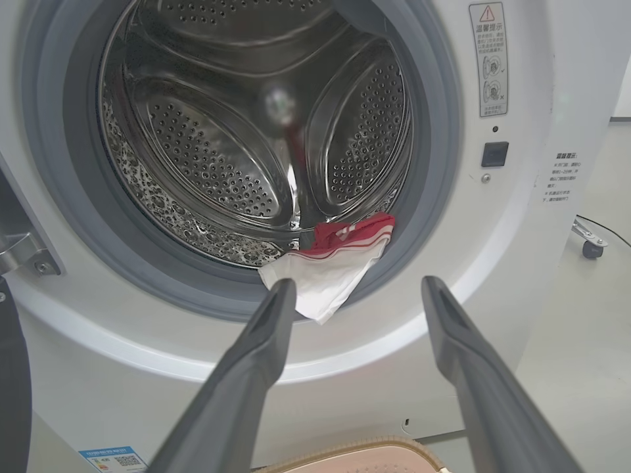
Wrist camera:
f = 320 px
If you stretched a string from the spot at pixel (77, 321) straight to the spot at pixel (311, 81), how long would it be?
40.9 centimetres
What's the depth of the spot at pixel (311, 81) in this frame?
48.0 centimetres
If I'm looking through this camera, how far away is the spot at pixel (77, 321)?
29.7 centimetres
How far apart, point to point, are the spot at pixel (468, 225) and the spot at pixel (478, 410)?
25.3 centimetres
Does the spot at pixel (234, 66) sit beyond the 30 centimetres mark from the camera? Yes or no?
Yes
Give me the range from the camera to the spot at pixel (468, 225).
28.2 centimetres
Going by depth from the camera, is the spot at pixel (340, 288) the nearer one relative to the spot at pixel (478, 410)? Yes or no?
No
